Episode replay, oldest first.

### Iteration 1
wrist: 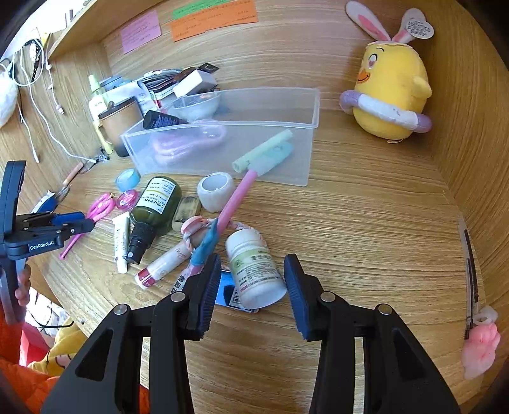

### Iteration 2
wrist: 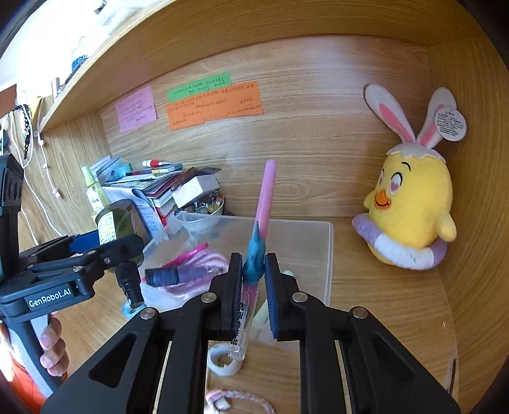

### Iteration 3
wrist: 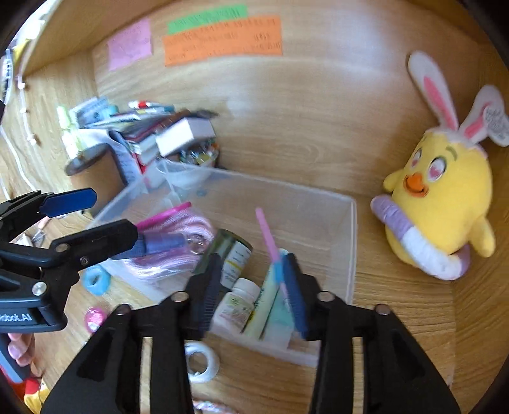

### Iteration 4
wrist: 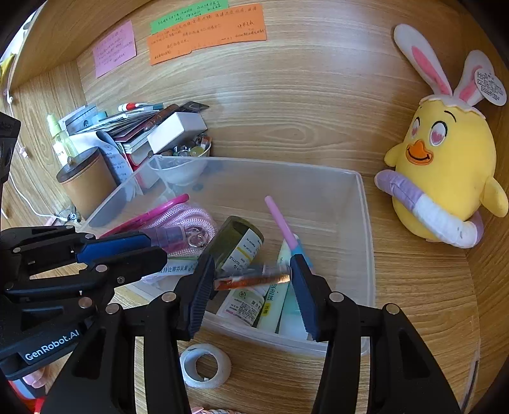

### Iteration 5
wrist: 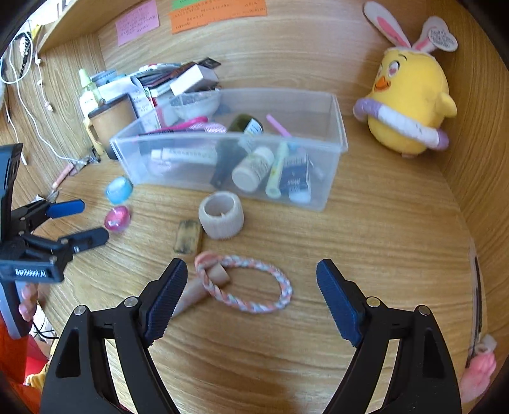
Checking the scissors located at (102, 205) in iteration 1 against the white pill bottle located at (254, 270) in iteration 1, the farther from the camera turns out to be the scissors.

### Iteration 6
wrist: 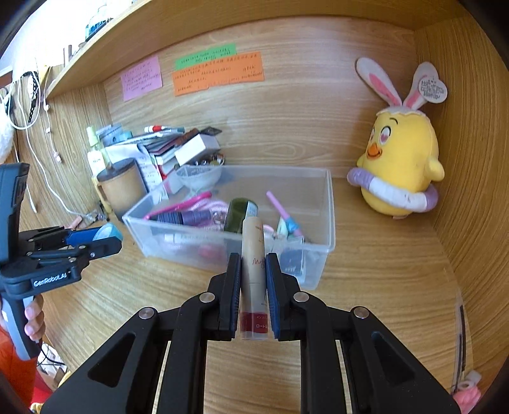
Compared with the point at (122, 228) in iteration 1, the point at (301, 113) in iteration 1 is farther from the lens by 97 millimetres.
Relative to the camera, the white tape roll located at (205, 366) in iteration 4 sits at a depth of 124 millimetres.
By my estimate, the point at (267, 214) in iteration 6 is 320 millimetres from the camera.
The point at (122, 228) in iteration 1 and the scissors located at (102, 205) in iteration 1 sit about 94 millimetres from each other.
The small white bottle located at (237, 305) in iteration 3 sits 155 millimetres from the camera.
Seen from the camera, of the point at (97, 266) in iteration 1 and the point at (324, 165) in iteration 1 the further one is the point at (324, 165) in iteration 1.
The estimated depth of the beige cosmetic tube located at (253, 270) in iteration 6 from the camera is 109 millimetres.
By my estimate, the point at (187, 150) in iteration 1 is 216 millimetres from the camera.
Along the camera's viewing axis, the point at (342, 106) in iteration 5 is 326 millimetres out.
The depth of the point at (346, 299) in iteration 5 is 71 millimetres.
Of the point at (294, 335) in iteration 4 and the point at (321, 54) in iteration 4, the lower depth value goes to the point at (294, 335) in iteration 4.
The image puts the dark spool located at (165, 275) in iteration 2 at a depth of 228 millimetres.
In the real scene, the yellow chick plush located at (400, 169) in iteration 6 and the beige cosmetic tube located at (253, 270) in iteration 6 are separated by 238 millimetres, point to point.
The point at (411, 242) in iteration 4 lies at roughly 184 millimetres from the camera.
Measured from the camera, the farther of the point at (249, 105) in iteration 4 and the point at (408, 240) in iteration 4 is the point at (249, 105) in iteration 4.
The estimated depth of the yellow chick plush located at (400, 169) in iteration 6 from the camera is 203 millimetres.
